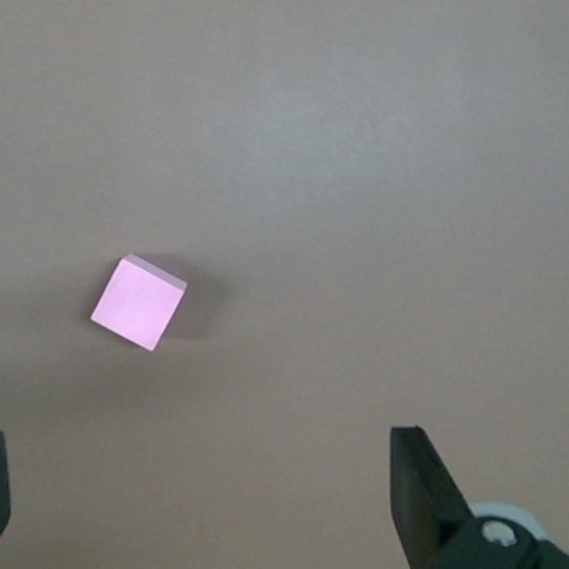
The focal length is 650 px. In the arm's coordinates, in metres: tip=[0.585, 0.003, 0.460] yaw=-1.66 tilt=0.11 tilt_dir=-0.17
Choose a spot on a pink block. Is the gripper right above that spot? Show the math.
Pink block: pixel (141, 297)
Where the gripper would land: (224, 261)
Error right in the picture ≈ -0.071 m
Error up in the picture ≈ -0.024 m
Picture right, in the arm's axes = (cos(yaw), sin(yaw)) = (cos(-1.66), sin(-1.66)) = (-0.089, -0.996)
Picture up, in the arm's axes = (-sin(yaw), cos(yaw)) = (0.996, -0.089)
Move = error right * picture right + error up * picture up = -0.071 * (-0.089, -0.996) + (-0.024) * (0.996, -0.089) = (-0.018, 0.073) m
Target = tip + move = (0.585, 0.003) + (-0.018, 0.073) = (0.567, 0.076) m
Length of the move = sqrt((-0.018)^2 + 0.073^2) = 0.075 m
Lined up (within 0.02 m)? 0.075 >= 0.02, so no
